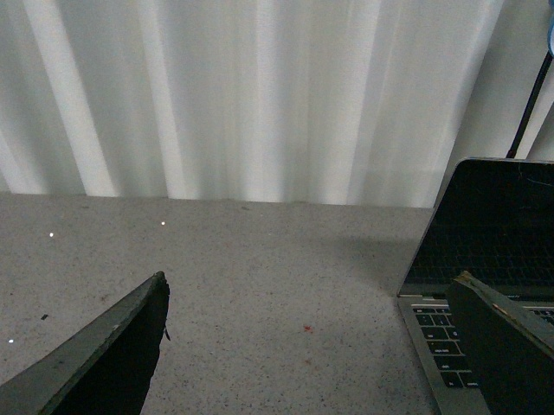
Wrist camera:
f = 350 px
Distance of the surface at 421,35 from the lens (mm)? Around 513 millimeters.
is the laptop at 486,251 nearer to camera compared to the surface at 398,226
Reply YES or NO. YES.
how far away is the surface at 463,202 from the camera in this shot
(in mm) Around 337 millimeters.
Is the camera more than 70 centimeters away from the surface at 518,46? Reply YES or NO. NO.
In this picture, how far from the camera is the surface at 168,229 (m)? Around 0.559 meters.
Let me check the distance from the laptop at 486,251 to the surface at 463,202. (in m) Around 0.085 meters.
